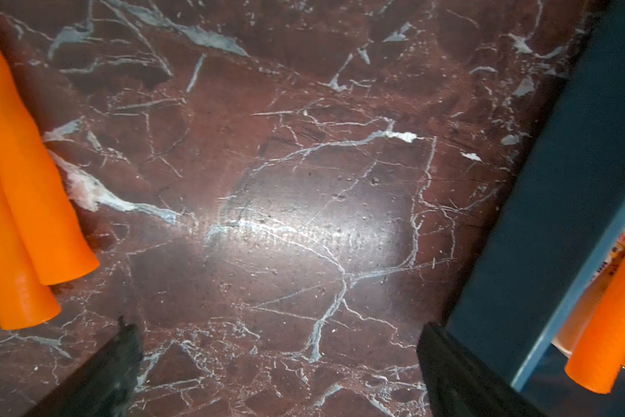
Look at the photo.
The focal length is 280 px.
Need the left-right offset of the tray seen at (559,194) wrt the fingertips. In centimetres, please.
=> right 15.3
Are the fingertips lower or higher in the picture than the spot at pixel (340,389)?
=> higher
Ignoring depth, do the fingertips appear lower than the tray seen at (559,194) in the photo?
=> yes
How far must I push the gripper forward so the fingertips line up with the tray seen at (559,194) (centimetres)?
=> 7.2
